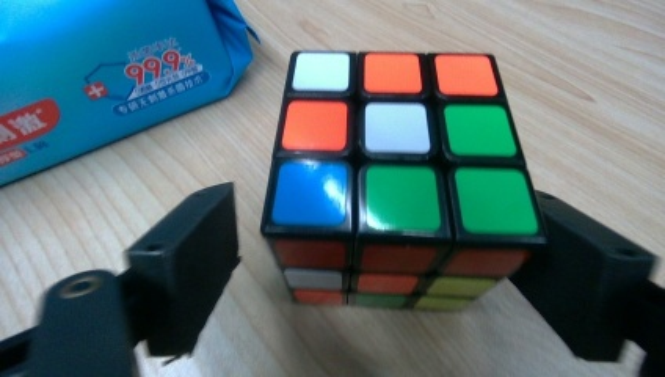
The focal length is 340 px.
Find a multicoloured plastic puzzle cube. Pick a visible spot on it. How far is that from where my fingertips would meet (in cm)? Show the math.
Where the fingertips would meet: pixel (359, 208), depth ≈ 11.2 cm
Multicoloured plastic puzzle cube: pixel (402, 223), depth ≈ 6.2 cm
Forward = object depth − fingertip depth = 6.2 − 11.2 = -5.0 cm
Right of the fingertips ≈ 0.4 cm
Down from the fingertips ≈ 0.0 cm
Straight-line distance = √(forward² + right² + down²) = √((-5.0)² + 0.4² + 0.0²) = 5.0 cm
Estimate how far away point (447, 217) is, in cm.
6.2
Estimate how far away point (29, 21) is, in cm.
10.2
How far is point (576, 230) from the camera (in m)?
0.06
